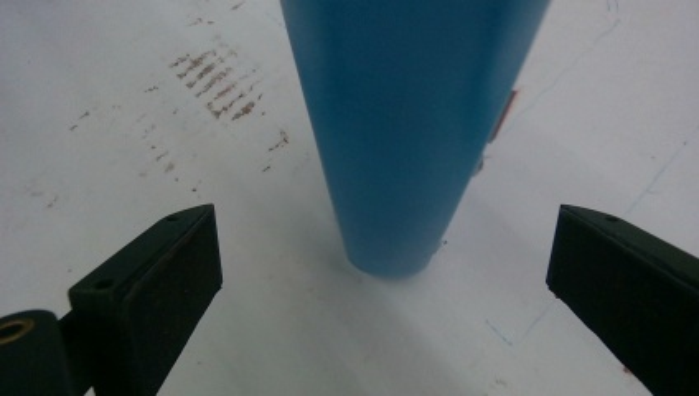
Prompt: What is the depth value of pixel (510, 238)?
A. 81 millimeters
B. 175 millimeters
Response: B

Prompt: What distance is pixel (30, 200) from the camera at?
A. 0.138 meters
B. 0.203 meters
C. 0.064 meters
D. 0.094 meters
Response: B

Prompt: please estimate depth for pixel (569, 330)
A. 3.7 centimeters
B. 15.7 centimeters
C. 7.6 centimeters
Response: B

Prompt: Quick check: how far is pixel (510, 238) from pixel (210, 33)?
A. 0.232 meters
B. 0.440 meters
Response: A

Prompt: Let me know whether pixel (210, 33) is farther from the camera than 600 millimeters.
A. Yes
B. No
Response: B

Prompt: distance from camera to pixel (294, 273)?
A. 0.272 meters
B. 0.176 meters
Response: B

